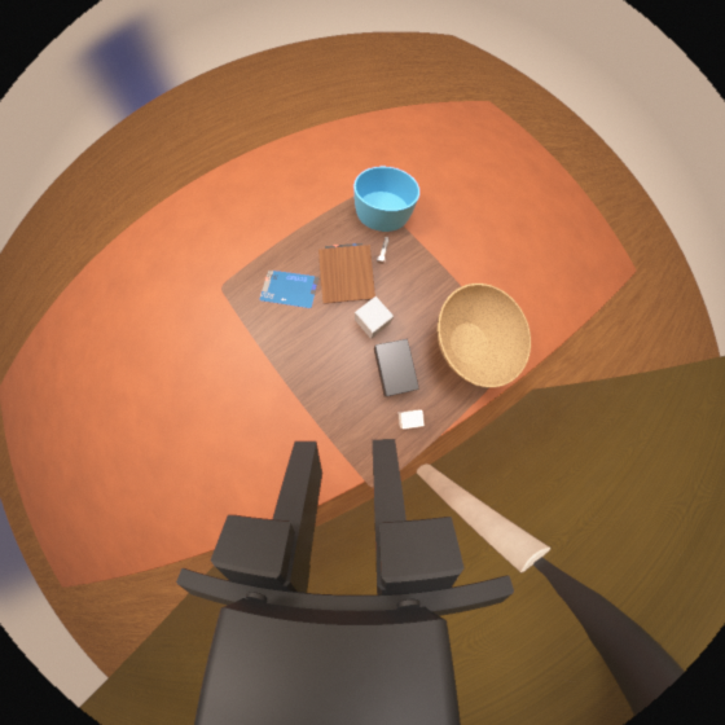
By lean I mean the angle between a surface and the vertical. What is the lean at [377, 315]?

90 degrees

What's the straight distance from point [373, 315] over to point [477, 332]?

16.9 cm

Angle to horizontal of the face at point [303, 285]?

0 degrees

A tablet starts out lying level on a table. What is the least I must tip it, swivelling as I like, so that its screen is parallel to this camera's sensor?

9 degrees

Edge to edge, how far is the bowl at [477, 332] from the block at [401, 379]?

4.0 cm

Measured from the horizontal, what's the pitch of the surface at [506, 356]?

56 degrees

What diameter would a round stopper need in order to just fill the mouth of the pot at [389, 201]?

10.0 cm

